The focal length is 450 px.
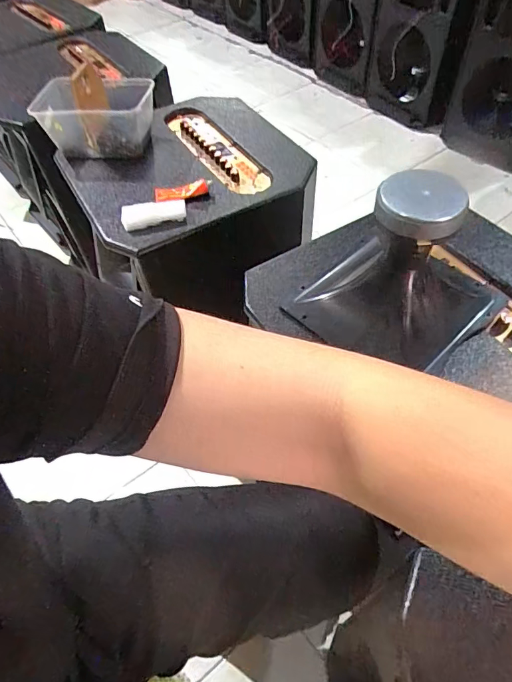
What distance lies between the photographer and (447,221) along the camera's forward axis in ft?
1.237

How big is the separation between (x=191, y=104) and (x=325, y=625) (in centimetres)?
98.0

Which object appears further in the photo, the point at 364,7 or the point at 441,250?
the point at 364,7

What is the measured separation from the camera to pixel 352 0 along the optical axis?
5.464ft

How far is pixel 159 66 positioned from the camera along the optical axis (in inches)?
35.27

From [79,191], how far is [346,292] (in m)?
0.455

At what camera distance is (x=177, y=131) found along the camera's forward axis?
0.764 metres

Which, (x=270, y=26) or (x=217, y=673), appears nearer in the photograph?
(x=217, y=673)

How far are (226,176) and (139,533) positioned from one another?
20.23 inches

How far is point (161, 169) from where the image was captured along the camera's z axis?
0.706 metres

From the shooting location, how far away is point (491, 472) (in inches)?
6.91

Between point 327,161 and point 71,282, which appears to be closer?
point 71,282

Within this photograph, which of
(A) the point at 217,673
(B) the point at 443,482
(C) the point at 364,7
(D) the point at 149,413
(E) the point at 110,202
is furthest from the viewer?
(C) the point at 364,7

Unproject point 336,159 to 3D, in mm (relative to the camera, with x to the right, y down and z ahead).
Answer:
(309, -702, 1718)

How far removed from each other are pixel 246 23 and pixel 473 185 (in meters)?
1.504

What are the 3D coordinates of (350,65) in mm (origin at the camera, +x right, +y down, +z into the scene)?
(393, -1144, 1849)

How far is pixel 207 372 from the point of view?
0.210 m

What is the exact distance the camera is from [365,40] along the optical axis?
1.721 metres

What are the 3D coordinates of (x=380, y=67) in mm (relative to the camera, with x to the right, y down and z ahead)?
(499, -1101, 1791)

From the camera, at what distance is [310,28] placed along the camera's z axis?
1.934 m

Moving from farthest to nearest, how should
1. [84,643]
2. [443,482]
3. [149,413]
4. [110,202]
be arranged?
1. [110,202]
2. [84,643]
3. [149,413]
4. [443,482]

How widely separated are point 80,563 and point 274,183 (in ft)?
1.826

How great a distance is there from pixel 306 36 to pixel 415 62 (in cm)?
60.9
